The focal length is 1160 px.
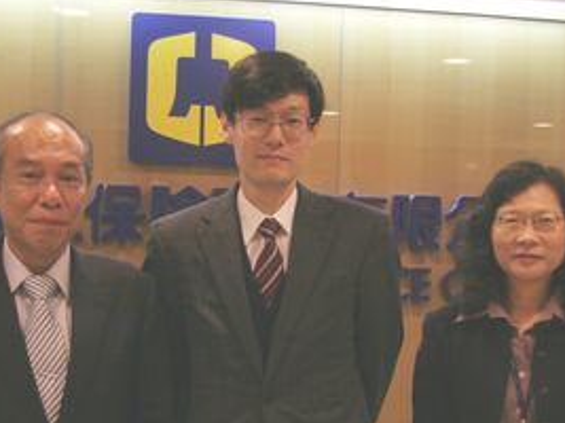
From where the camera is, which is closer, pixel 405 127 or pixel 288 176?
pixel 288 176

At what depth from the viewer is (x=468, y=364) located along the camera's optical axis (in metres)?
2.71

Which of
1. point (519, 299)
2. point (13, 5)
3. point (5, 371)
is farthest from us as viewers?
point (13, 5)

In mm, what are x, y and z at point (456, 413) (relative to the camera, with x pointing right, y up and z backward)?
(412, -479, -2727)

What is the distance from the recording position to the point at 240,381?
2.51 m

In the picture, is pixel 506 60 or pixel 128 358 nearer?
pixel 128 358

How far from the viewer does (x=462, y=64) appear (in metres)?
5.10

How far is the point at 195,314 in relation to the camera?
100 inches

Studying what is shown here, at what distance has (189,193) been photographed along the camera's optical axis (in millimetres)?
4798

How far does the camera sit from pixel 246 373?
251 cm

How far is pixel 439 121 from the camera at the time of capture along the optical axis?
5.07 m

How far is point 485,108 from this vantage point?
5.13 m

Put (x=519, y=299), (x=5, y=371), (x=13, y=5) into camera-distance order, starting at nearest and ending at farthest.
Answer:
(x=5, y=371), (x=519, y=299), (x=13, y=5)

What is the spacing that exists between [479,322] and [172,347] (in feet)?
2.43

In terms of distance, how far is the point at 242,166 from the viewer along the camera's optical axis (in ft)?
8.61

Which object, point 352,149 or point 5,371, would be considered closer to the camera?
point 5,371

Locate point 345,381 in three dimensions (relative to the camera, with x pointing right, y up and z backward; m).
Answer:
(0.14, -0.38, -2.58)

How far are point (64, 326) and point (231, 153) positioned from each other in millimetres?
2424

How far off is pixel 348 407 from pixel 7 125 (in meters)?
0.96

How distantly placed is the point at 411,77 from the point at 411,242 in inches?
27.9

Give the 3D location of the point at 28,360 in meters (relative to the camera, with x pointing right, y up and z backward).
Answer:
(-0.52, -0.31, -2.37)

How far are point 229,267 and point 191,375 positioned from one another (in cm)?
25

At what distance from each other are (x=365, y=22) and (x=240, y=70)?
8.16 feet
